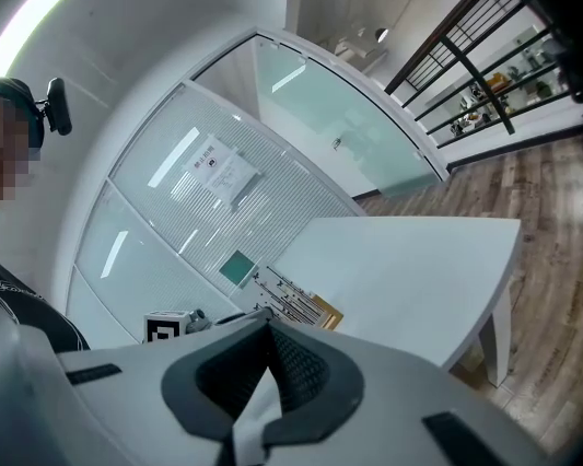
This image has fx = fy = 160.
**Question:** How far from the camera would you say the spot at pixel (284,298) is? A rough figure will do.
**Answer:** Approximately 26cm.

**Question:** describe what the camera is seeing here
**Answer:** A tilted wide-angle view of a white table in a room with glass partitions, a wood-look floor and a black railing, with part of a person at the left edge.

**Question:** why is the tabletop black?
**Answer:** It isn't, it's white.

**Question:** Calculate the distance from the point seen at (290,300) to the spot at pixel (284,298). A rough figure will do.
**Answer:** Approximately 1cm.

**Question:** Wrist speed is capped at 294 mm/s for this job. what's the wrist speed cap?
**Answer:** 294 mm/s

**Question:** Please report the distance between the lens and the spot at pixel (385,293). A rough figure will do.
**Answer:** Approximately 22cm.

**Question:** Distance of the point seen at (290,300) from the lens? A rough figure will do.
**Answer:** Approximately 26cm.

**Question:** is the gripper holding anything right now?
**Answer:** No object is visibly held in the gripper.

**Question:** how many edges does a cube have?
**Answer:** A cube has 12 edges.

